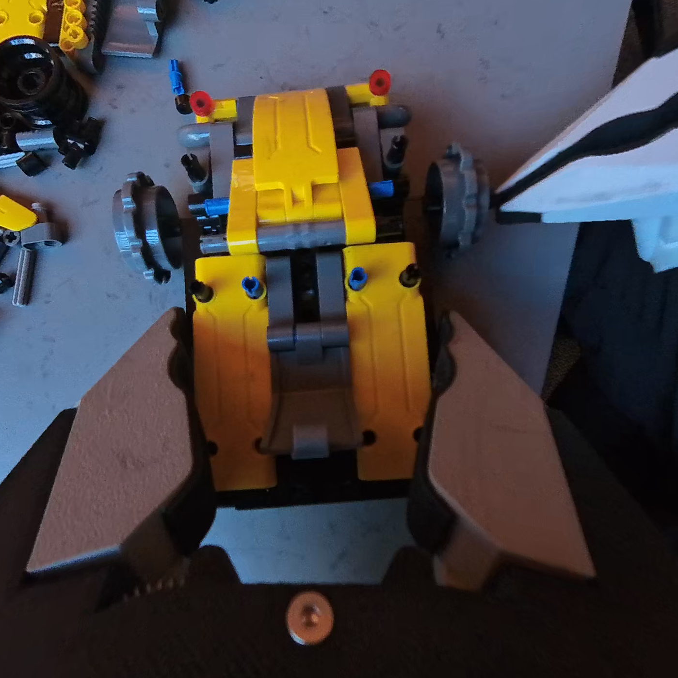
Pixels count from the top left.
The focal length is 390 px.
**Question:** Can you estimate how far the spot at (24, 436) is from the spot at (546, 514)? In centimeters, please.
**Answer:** 18.2 cm.

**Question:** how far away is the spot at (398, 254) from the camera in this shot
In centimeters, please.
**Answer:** 12.4 cm.

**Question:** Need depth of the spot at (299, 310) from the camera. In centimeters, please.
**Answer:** 12.4 cm.

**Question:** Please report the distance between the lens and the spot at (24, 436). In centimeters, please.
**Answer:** 14.9 cm.

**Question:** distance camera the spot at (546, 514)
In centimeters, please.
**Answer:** 6.8 cm.

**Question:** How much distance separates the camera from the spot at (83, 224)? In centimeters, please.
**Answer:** 16.2 cm.

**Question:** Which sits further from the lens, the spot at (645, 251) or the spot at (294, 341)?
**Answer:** The spot at (645, 251).

